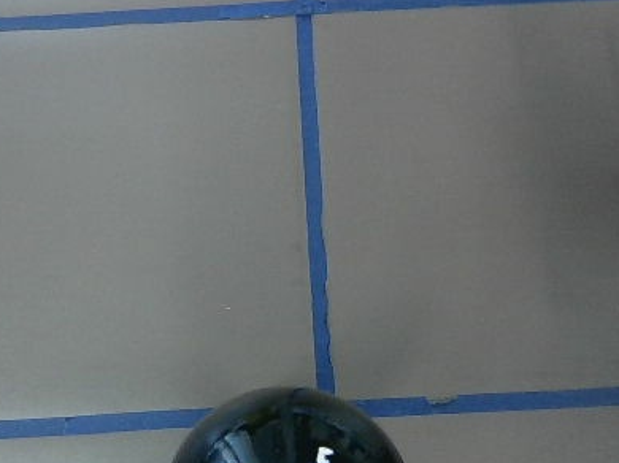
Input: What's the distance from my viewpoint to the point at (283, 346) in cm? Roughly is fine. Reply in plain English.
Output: Roughly 41 cm from the viewpoint.
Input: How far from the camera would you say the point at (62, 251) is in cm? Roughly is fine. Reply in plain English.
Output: 41 cm or so.
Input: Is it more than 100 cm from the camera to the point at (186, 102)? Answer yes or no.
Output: no
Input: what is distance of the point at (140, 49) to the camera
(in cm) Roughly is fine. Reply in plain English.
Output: Looks like 44 cm.
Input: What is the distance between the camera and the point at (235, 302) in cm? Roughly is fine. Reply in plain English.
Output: The depth is 41 cm.
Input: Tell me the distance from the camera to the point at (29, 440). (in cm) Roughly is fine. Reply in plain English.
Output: Close to 38 cm.
